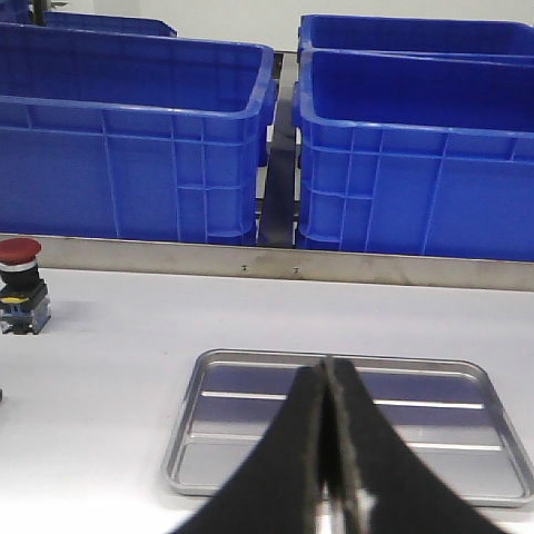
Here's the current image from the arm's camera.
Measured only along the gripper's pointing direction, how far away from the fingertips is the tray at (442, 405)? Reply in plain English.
Projected onto the approach axis, the distance from the fingertips to the tray at (442, 405) comes to 0.258 m.
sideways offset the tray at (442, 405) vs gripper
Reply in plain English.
The TCP must translate sideways to align with the tray at (442, 405), by 0.092 m to the right.
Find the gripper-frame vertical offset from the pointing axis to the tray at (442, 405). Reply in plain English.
The up/down offset of the tray at (442, 405) from the tool axis, in the gripper's own frame, is 0.186 m down.
